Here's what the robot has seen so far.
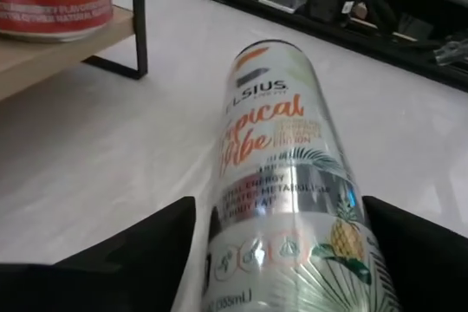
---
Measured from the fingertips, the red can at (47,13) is 13 cm away.
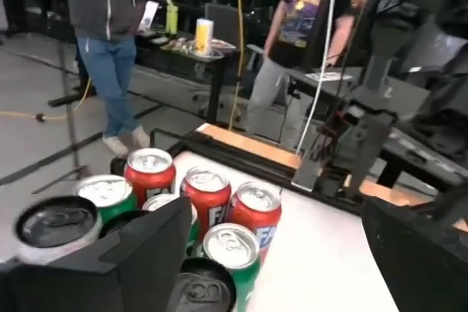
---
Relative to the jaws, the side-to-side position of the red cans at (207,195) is 6 cm left.
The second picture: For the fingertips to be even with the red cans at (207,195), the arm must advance 20 cm.
